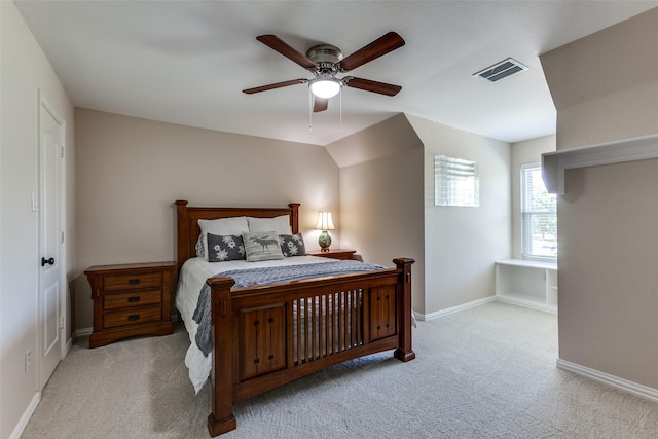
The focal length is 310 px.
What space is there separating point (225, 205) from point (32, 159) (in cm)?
219

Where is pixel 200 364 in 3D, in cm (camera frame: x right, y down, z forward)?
(-82, 93, 196)

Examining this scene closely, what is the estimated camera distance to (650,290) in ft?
6.93

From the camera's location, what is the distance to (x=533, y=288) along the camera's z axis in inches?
176

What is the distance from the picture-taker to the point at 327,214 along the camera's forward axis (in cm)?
475

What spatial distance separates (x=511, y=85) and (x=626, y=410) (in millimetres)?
2586

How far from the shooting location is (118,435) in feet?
5.73

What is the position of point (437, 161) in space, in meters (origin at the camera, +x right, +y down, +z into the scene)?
(1.35, -0.72, 3.80)

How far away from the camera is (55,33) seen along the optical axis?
200cm

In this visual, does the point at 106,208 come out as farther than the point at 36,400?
Yes

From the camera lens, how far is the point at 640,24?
1858 mm

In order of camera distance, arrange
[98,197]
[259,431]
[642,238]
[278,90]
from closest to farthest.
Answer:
[259,431], [642,238], [278,90], [98,197]

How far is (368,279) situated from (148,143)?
10.1 ft

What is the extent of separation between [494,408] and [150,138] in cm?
424

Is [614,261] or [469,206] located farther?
[469,206]

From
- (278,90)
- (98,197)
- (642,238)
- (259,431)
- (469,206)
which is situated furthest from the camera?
(469,206)

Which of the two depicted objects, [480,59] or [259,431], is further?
[480,59]

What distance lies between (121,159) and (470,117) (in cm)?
410

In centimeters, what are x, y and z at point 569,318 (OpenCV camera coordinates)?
(196, 80, 249)

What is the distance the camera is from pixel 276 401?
81.7 inches

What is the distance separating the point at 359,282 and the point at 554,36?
2.18 m

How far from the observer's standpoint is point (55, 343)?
252 centimetres

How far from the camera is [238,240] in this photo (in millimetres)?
3613
